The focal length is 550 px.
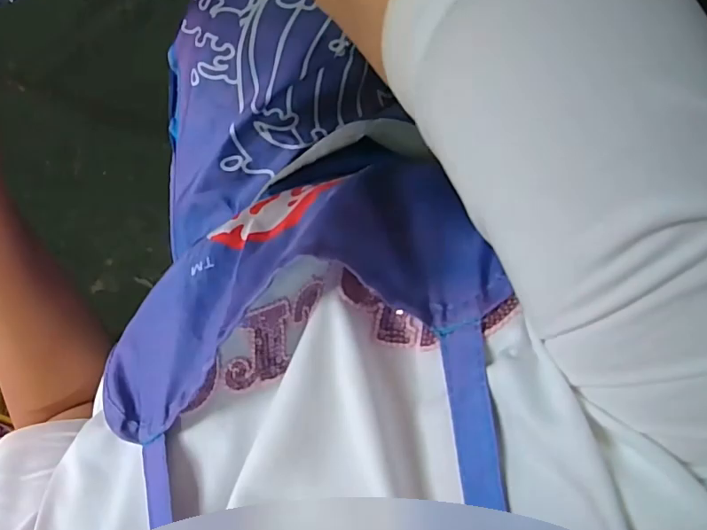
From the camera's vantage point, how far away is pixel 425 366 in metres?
0.185

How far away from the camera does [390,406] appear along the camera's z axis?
0.176 m

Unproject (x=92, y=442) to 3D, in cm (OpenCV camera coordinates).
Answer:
(-11.6, 8.4, 22.1)

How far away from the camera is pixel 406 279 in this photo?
0.624 feet

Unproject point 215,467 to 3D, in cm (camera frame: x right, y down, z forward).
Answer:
(-5.1, 8.0, 20.0)

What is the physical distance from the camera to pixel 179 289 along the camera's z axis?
0.247 metres

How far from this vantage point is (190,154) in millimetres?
416

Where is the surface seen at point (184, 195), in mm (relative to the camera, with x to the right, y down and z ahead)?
(-137, -58, 428)

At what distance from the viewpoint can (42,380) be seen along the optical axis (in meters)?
0.318

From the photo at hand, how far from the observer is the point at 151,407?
0.710ft

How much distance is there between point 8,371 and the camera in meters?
0.315

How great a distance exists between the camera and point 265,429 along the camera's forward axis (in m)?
0.188
